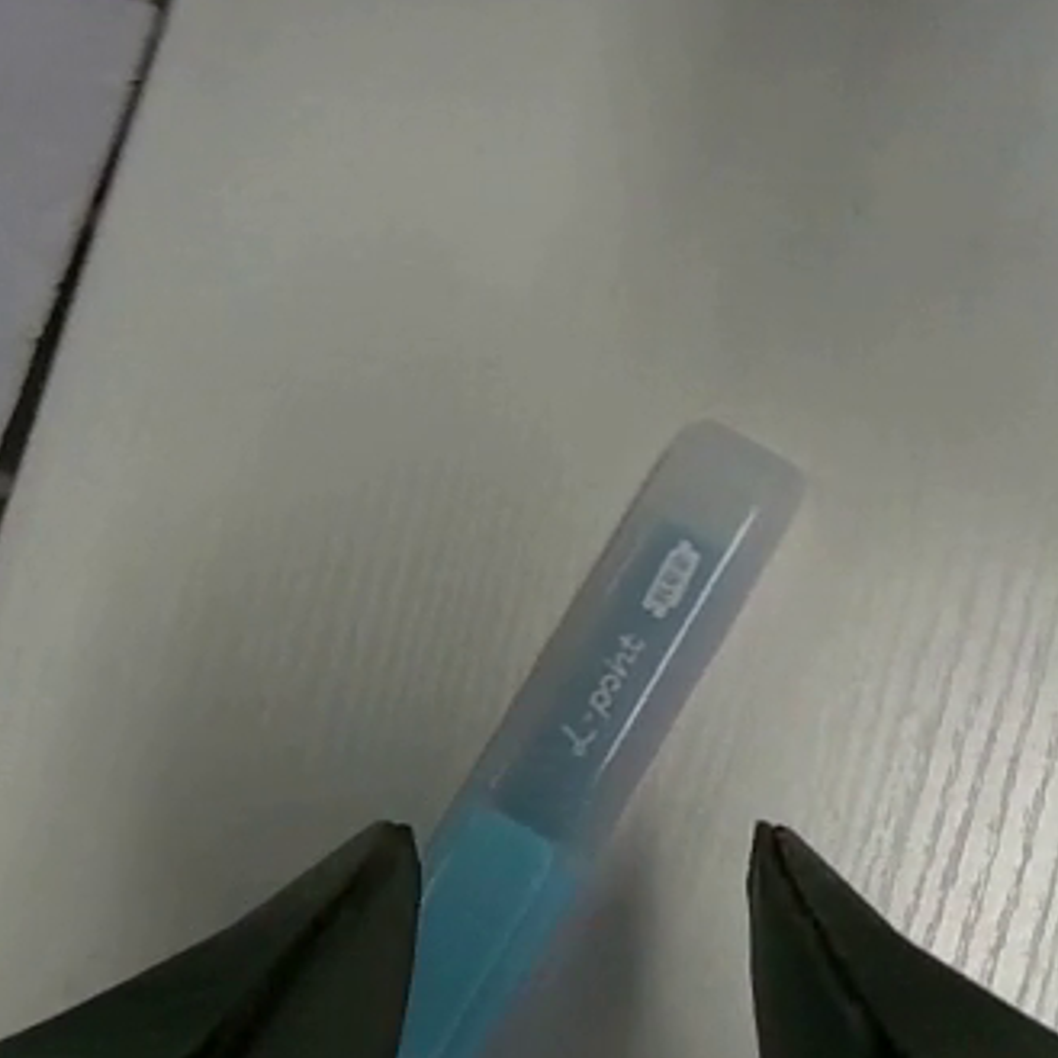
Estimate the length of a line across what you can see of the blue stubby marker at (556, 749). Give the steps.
Actual size: about 2.5 cm
Edge pixels: (502, 718), (633, 793)
Size in the image = sqrt((633 - 502)^2 + (793 - 718)^2) = 151 px
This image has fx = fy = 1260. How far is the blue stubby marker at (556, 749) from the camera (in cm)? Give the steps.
Distance = focal length * actual size / size in the image = 1260 * 2.5 / 151 = 20.9 cm
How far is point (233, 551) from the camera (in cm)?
21.8
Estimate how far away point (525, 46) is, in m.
0.23
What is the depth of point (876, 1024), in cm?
8.9
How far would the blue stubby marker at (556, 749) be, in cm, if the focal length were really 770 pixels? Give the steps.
Distance = focal length * actual size / size in the image = 770 * 2.5 / 151 = 12.7 cm
